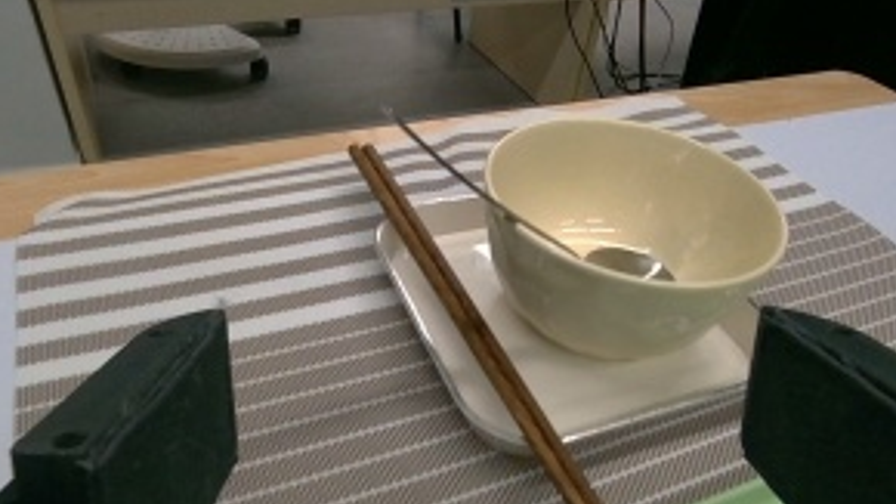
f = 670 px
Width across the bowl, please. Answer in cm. 11 cm
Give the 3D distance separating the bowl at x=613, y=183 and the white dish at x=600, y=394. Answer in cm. 10 cm
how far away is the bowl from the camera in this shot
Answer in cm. 31 cm
